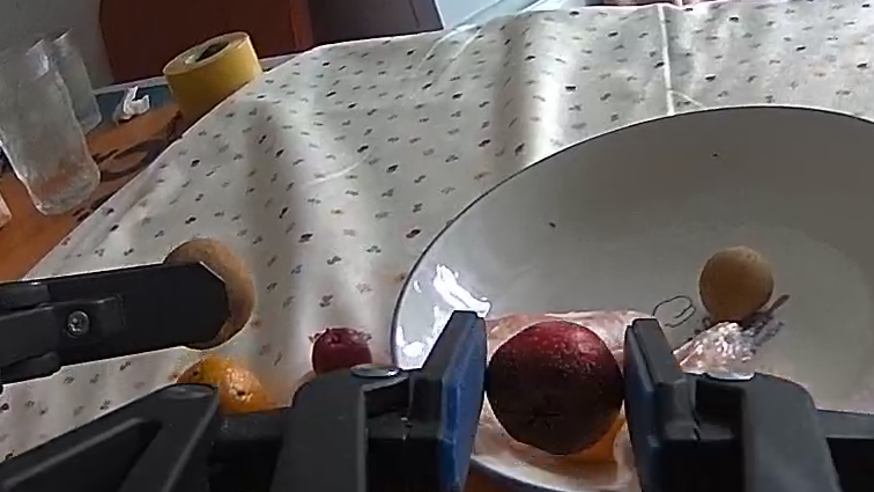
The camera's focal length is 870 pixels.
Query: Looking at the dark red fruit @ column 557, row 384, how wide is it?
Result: 1.9cm
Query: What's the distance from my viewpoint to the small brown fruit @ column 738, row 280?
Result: 29.2cm
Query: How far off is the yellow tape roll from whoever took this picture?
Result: 65.6cm
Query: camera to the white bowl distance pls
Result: 30.0cm
